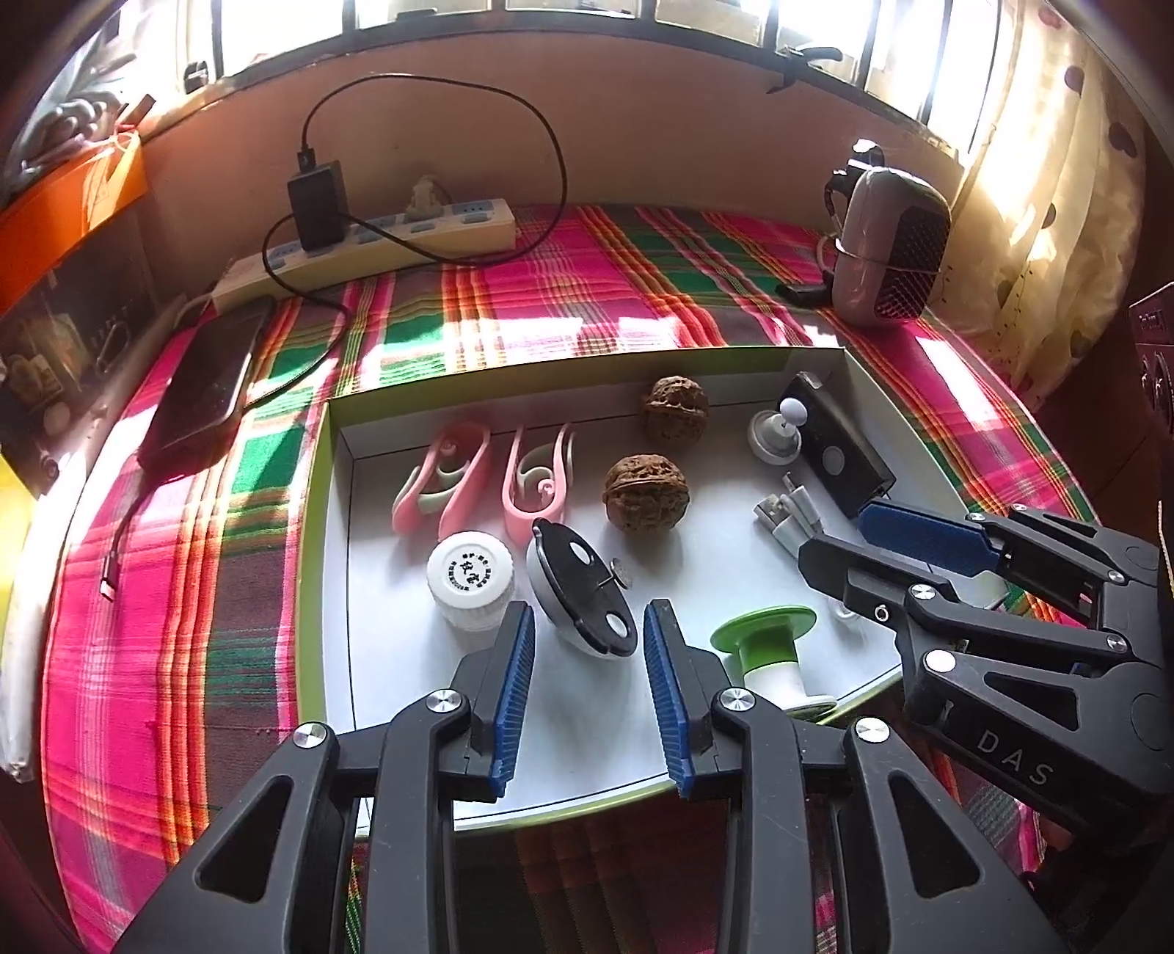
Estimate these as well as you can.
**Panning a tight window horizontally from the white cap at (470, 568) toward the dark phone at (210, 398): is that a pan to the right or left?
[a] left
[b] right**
[a]

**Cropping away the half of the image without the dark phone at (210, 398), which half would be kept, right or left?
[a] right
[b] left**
[b]

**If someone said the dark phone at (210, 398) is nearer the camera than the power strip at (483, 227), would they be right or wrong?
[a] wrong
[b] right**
[b]

